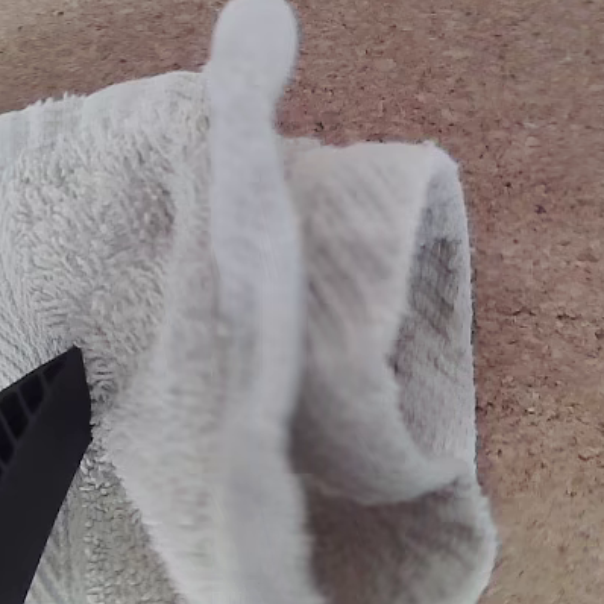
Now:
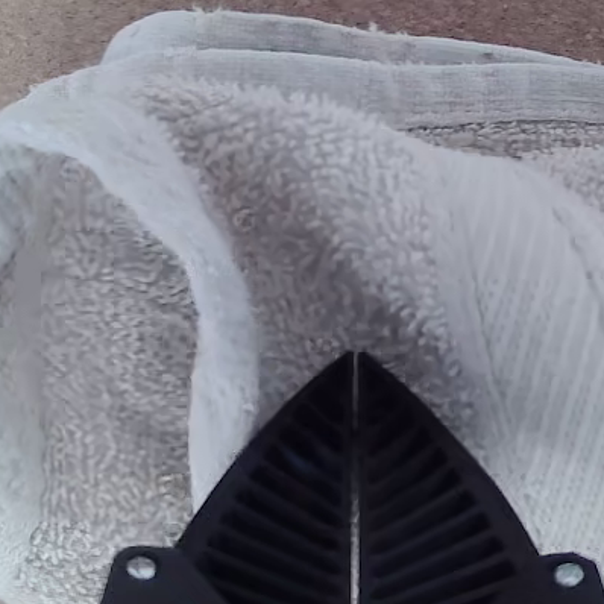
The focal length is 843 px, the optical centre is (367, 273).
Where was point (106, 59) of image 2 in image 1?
out of view
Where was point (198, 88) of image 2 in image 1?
out of view
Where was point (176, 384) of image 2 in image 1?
out of view
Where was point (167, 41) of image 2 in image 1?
out of view
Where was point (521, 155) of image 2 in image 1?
out of view
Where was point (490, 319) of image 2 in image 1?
out of view
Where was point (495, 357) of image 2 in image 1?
out of view
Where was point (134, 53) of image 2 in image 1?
out of view
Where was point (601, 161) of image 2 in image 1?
out of view
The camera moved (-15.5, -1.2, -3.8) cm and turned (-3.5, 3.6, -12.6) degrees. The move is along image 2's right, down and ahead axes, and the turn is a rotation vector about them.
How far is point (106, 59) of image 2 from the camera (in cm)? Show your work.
In image 1: out of view, so can't triangulate
Depth ~ 15.7 cm
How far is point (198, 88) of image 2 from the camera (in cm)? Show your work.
In image 1: out of view, so can't triangulate
Depth ~ 14.7 cm
